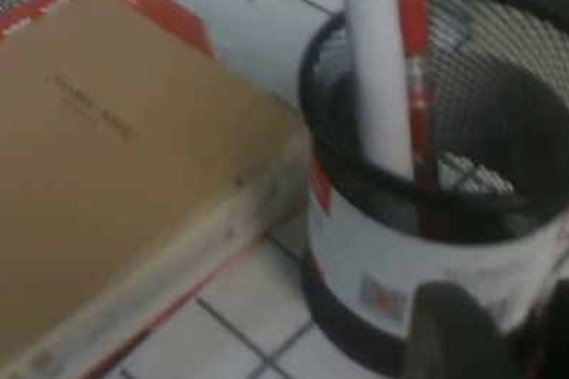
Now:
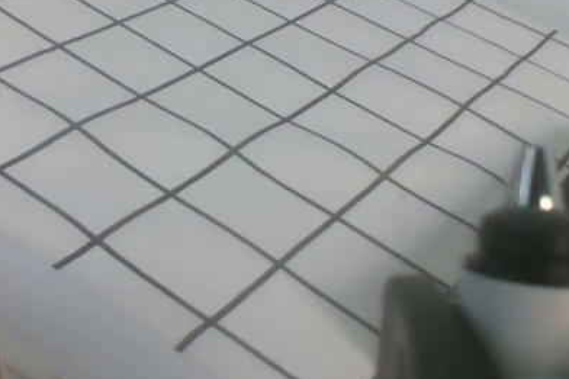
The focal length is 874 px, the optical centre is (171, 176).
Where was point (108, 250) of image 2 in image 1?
out of view
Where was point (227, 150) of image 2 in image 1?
out of view
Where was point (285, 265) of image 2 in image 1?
out of view
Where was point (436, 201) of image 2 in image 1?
out of view
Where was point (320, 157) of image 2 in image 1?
out of view
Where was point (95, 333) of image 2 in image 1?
[271, 31]
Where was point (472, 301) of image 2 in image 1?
moved
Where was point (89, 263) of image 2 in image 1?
out of view
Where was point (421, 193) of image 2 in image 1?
out of view
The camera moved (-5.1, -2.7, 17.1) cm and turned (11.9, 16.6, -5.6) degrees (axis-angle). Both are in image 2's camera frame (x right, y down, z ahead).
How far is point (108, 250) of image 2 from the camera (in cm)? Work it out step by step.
In image 1: out of view, so can't triangulate
Depth ~ 28.3 cm
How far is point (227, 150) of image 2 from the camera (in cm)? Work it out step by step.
In image 1: out of view, so can't triangulate
Depth ~ 33.9 cm
